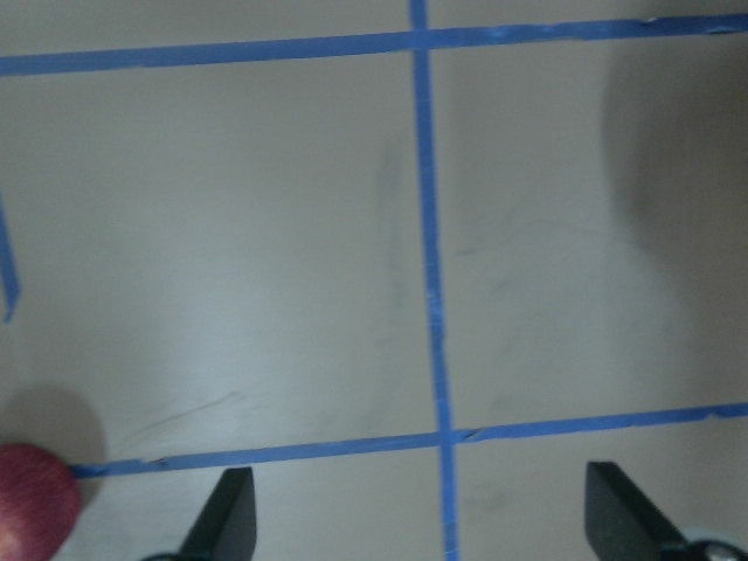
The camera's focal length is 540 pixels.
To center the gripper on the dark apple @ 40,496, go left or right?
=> left
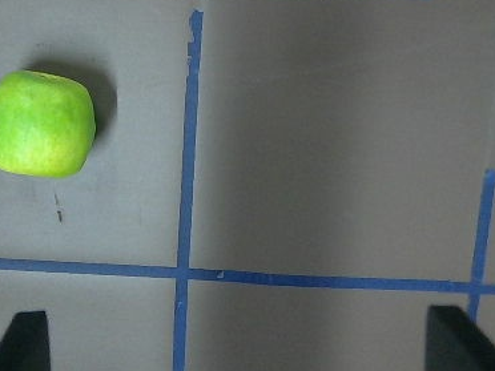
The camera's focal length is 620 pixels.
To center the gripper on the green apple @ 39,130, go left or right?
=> left
